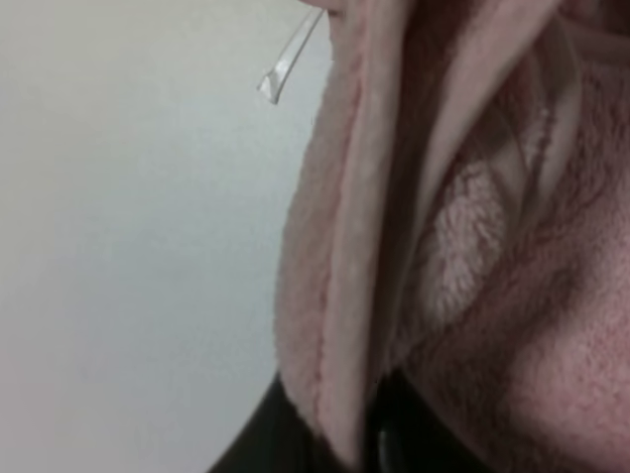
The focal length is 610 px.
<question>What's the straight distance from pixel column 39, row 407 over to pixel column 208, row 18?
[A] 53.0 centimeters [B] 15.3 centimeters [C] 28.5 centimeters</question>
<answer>B</answer>
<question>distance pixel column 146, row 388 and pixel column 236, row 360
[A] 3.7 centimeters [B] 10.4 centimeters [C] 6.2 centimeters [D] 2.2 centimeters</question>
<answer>A</answer>
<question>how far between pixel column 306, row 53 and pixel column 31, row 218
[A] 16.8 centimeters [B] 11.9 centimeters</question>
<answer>B</answer>
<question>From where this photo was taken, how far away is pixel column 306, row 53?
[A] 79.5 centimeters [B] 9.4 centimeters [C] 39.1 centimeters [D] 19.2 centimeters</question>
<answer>D</answer>
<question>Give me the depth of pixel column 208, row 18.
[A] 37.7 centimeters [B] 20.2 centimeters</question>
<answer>B</answer>
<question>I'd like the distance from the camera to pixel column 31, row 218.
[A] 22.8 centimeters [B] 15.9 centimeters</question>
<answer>A</answer>
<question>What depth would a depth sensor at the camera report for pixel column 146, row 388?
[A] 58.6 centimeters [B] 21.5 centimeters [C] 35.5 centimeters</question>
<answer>B</answer>
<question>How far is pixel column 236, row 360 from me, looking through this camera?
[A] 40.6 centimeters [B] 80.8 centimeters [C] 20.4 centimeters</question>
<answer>C</answer>
